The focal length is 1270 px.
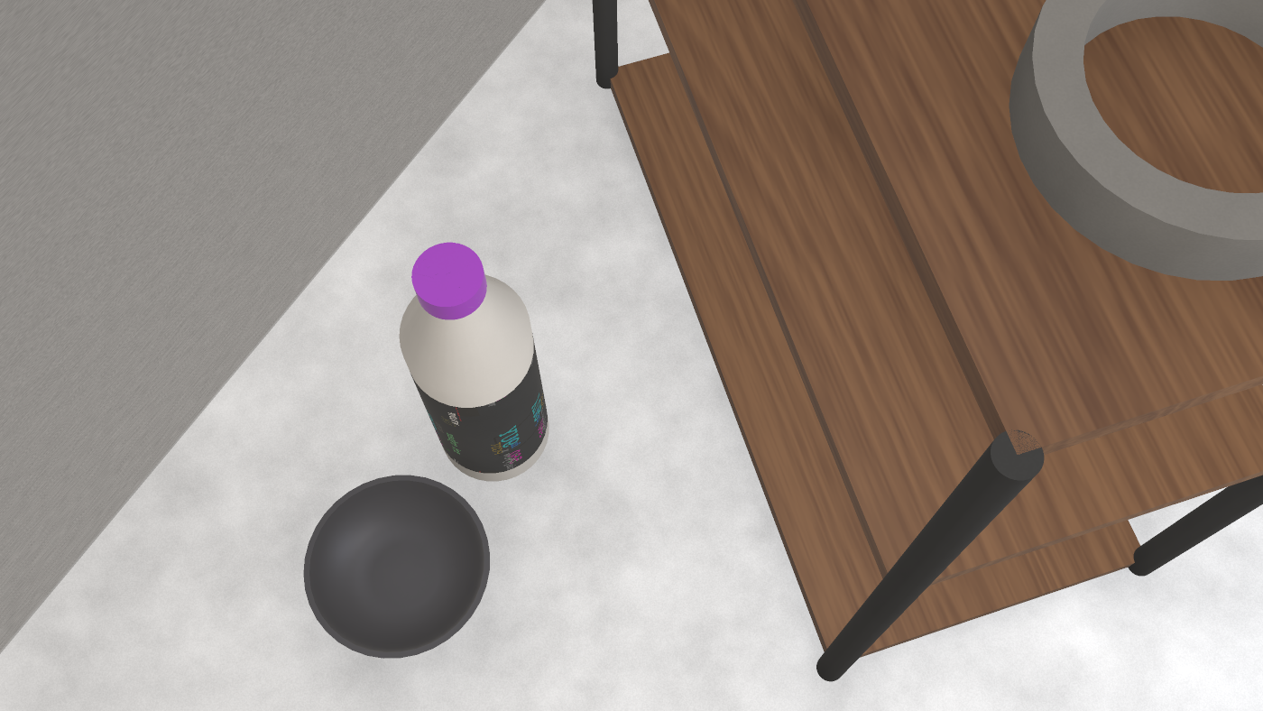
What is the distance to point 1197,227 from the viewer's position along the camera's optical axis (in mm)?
334

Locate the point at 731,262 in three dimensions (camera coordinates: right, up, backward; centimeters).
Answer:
(5.8, 5.4, -73.7)

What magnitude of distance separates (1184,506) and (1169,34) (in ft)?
1.24

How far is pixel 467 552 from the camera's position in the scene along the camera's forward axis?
2.199 feet

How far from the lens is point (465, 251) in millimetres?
534

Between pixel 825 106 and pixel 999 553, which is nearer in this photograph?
pixel 999 553

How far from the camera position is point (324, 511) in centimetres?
69.0

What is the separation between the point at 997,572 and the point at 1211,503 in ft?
0.40

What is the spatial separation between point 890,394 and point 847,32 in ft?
0.60

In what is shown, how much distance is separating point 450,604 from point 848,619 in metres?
0.21

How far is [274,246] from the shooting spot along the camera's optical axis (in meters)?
1.51

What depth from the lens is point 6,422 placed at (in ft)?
4.68

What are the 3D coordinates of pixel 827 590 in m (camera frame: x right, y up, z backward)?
(0.102, -0.122, -0.662)

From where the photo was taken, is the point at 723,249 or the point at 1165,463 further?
the point at 723,249

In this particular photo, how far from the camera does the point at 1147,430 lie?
20.35 inches

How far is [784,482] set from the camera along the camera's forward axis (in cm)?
68.5

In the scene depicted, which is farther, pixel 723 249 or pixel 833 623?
pixel 723 249
